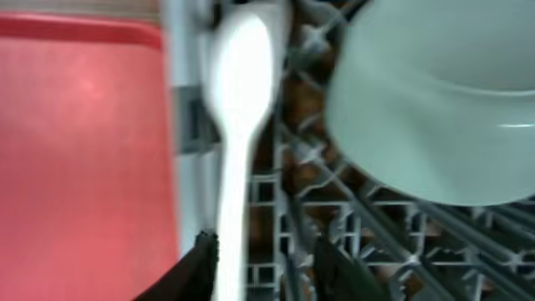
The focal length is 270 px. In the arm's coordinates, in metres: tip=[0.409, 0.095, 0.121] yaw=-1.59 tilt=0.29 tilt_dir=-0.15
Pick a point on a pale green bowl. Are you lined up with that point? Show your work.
Pale green bowl: pixel (435, 100)
Where the gripper would land: (259, 174)
Gap right in the image ≈ 0.073 m
Gap up in the image ≈ 0.052 m
Image right, in the arm's axes = (cos(yaw), sin(yaw)) = (cos(-1.59), sin(-1.59)) = (-0.019, -1.000)
Image up, in the arm's axes = (-sin(yaw), cos(yaw)) = (1.000, -0.019)
Move = gap right × image right + gap up × image up = 0.073 × (-0.019, -1.000) + 0.052 × (1.000, -0.019) = (0.051, -0.074) m
Target = tip + move = (0.409, 0.095) + (0.051, -0.074) = (0.460, 0.021) m
Distance to move = √(0.051² + (-0.074)²) = 0.090 m
Lined up (within 0.02 m)? 0.090 ≥ 0.02, so no
